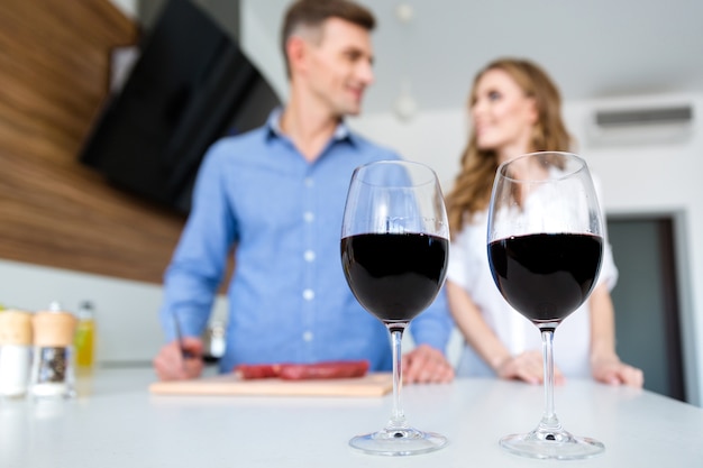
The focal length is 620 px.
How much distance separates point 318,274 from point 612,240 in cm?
444

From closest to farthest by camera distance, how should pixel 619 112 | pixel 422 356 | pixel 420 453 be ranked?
pixel 420 453
pixel 422 356
pixel 619 112

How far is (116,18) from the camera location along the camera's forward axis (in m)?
2.17

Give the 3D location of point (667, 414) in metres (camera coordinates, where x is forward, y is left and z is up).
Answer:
(0.65, -0.34, -0.19)

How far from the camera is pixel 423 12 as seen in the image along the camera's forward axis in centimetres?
358

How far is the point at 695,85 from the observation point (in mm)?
4734

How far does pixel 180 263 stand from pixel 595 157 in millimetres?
4284

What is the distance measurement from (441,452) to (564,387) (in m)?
0.57

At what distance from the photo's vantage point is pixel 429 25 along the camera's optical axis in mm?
3738

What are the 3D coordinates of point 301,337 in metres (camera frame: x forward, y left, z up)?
(1.58, 0.13, -0.27)

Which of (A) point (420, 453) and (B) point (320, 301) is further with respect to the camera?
(B) point (320, 301)

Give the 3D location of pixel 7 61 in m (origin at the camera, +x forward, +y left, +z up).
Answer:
(1.62, 0.91, 0.46)

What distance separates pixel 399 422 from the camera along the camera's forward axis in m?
0.51

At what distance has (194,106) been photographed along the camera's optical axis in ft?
7.46

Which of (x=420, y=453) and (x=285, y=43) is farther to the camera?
(x=285, y=43)

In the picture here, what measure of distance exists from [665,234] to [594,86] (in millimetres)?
1489

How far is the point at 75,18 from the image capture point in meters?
1.94

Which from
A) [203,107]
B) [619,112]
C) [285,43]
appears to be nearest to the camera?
[285,43]

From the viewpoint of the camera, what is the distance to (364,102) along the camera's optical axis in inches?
201

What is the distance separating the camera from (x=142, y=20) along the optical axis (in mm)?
2344

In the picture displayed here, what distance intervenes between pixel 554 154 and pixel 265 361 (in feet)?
3.74

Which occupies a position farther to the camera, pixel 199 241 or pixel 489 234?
pixel 199 241

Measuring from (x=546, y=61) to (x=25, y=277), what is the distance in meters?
3.66
